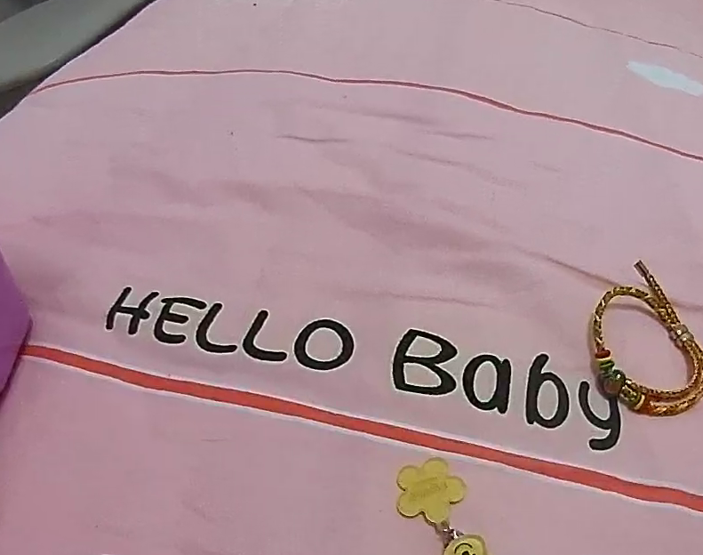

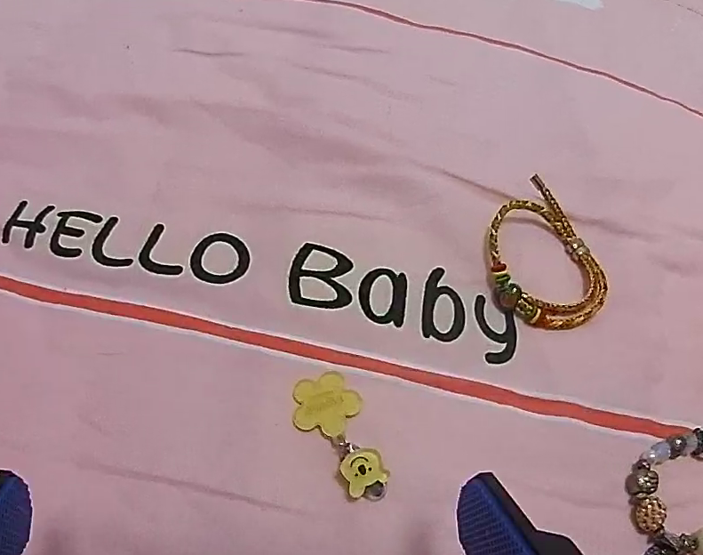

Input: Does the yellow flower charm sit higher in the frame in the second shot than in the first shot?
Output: Yes
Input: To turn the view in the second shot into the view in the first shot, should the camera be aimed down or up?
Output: Up
